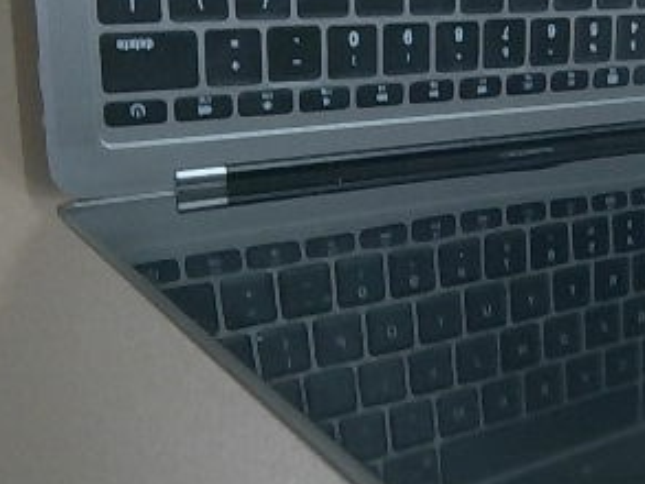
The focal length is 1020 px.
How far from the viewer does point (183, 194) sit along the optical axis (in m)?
0.299

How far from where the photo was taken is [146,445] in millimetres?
321

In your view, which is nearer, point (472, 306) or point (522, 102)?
point (472, 306)

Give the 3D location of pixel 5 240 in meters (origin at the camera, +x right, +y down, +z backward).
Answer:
(-0.085, -0.001, -0.289)

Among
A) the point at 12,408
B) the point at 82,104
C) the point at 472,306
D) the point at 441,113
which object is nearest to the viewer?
the point at 472,306

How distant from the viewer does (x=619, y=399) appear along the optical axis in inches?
6.91

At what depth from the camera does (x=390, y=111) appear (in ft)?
1.053

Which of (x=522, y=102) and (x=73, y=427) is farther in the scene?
(x=522, y=102)

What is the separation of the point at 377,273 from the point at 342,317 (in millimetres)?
27

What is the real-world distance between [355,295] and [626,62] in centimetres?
18.4

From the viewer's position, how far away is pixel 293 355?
196mm

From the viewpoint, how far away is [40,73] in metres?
0.274

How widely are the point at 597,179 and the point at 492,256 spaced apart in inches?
3.42

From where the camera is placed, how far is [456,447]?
6.34 inches

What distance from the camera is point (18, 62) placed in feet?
0.917

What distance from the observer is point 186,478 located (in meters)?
0.330

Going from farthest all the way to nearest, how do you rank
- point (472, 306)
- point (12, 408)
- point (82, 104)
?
point (12, 408), point (82, 104), point (472, 306)

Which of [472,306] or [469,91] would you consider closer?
[472,306]

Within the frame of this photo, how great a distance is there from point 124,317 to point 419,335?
0.130 meters

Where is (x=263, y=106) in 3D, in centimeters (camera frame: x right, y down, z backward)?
(-1.7, -4.0, -30.2)

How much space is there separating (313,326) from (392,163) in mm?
127

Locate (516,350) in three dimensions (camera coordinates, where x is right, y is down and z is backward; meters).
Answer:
(0.037, 0.021, -0.197)

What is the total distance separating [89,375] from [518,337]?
15.1cm
